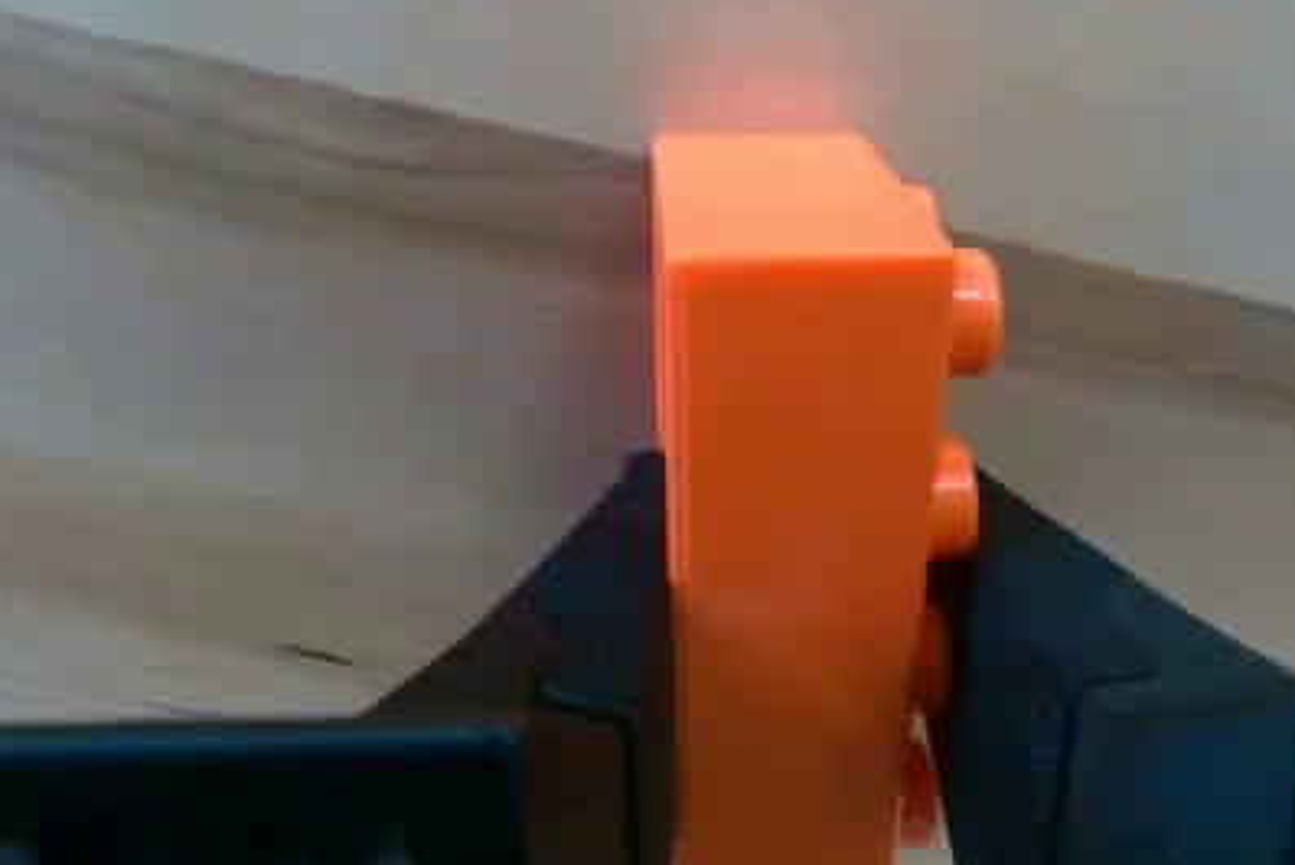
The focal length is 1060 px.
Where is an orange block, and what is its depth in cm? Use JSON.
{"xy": [830, 301], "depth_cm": 7.1}
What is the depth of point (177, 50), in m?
0.09
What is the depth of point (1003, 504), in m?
0.09
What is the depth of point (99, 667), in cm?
11.8
